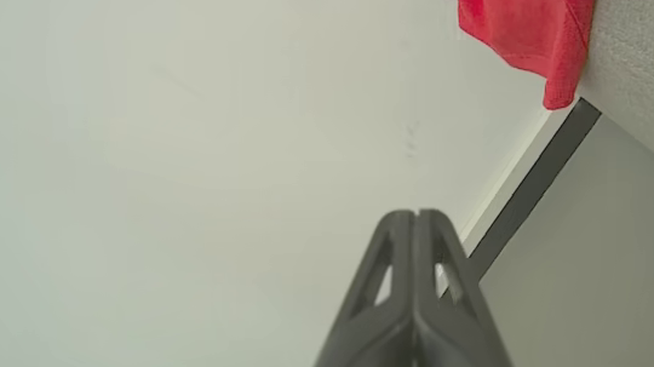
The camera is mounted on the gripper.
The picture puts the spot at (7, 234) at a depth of 74.5 cm.
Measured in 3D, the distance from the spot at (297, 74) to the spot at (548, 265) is 39.4 cm.
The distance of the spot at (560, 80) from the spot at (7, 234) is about 66.1 cm.
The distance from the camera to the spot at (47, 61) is 64.7 cm.
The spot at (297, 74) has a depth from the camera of 66.2 cm.
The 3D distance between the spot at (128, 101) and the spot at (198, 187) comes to 12.0 cm.
